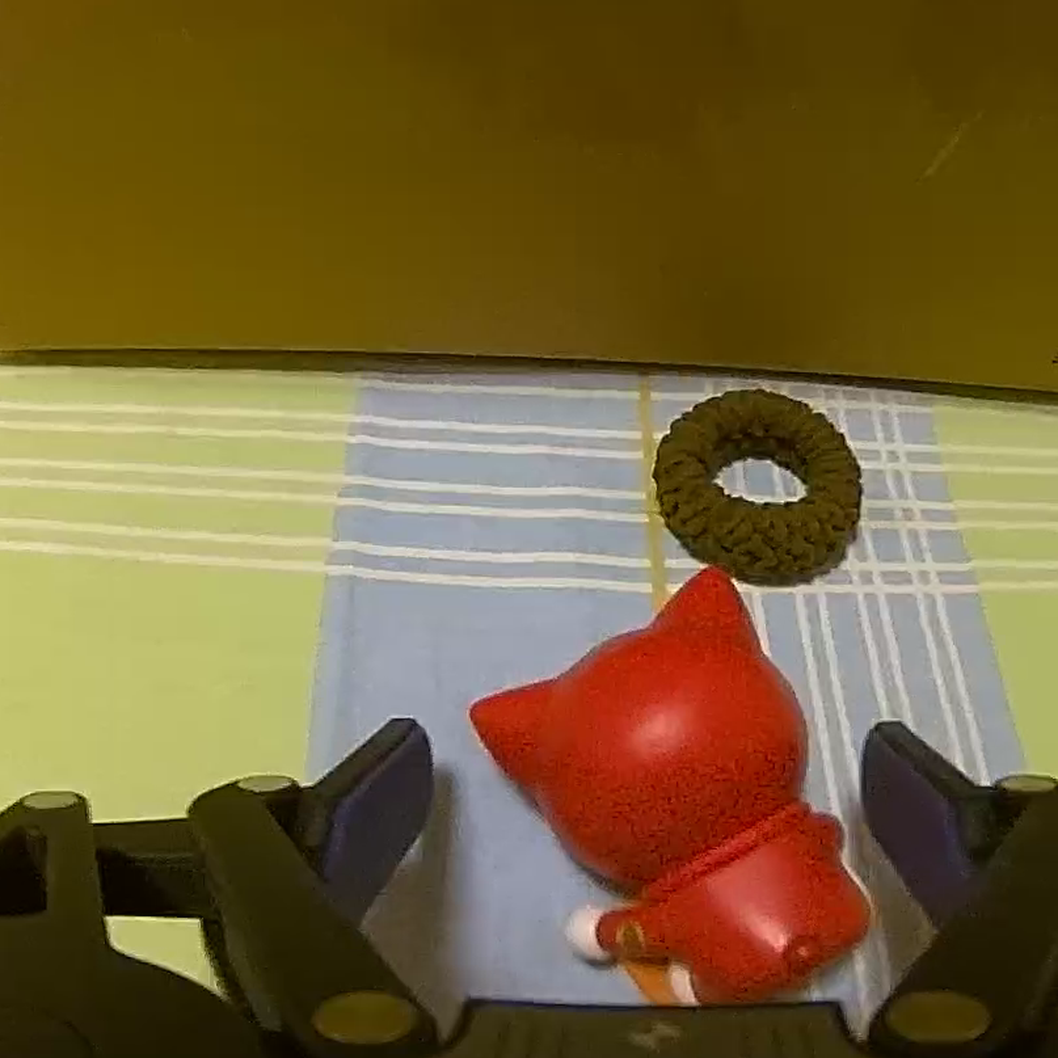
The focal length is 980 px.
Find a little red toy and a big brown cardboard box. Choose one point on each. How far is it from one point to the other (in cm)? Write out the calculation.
Little red toy: pixel (662, 755), depth ~ 13.4 cm
Big brown cardboard box: pixel (304, 9), depth ~ 14.5 cm
Offset in the image plane ~ 13.5 cm
Depth offset = 14.5 - 13.4 = 1.1 cm
Distance = sqrt(offset in the image plane**2 + depth offset**2) = sqrt(13.5**2 + 1.1**2) = 13.5 cm
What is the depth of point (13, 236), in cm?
17.8
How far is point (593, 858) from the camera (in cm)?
14.3
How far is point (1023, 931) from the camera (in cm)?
7.1
